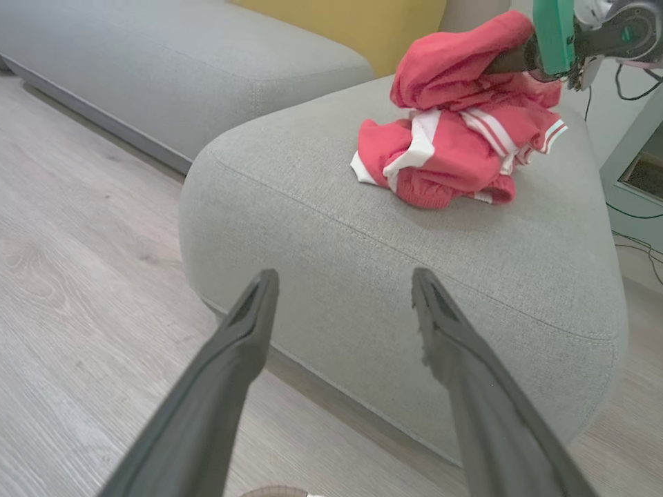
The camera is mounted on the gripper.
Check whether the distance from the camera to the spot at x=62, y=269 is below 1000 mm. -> Yes
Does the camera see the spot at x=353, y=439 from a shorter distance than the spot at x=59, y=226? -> Yes
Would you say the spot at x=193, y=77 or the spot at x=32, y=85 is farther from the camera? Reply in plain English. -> The spot at x=32, y=85 is deeper.
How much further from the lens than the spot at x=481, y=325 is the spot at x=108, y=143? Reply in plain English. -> About 685 mm.
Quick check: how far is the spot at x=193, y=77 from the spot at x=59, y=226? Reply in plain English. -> Estimated: 425 mm.
